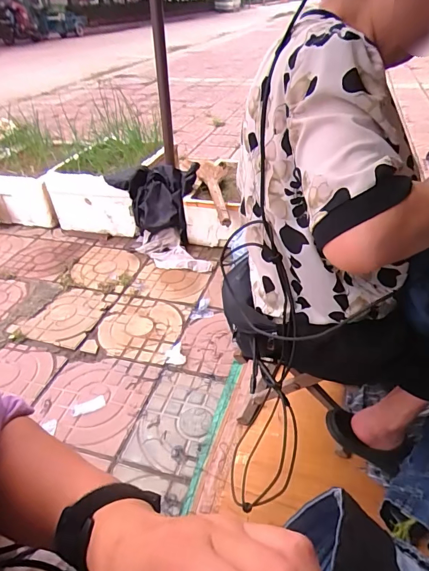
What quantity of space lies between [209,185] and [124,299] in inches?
25.20

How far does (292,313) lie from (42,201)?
1.688 m

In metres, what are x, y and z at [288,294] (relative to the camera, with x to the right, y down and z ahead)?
(0.126, 0.015, 0.664)

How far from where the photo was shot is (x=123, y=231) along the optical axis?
6.262 ft

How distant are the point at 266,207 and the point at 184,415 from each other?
27.29 inches

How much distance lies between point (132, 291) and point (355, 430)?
0.996m

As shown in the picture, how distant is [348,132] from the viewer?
1.403 ft

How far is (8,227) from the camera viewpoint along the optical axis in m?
2.074

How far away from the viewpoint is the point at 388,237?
1.274 feet

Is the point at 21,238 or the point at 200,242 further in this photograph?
the point at 21,238

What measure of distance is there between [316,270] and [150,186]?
1335 millimetres

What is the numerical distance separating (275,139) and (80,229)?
5.342ft

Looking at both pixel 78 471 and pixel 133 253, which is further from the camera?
pixel 133 253

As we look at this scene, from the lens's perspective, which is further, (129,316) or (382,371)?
(129,316)

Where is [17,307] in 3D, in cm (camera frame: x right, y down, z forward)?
(-76.3, 8.7, 151.1)

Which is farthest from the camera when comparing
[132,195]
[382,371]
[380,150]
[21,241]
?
[21,241]

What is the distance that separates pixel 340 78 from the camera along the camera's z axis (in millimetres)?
421

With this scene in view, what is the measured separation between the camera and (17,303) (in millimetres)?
1531

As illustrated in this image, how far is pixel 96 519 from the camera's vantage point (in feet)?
0.811

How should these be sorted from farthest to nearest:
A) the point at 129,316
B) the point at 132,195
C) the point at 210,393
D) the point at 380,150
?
1. the point at 132,195
2. the point at 129,316
3. the point at 210,393
4. the point at 380,150

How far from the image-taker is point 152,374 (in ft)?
3.965

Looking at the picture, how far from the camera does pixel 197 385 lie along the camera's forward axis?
1160mm

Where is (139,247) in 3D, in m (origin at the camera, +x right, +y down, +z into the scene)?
(-0.354, -0.181, 1.836)
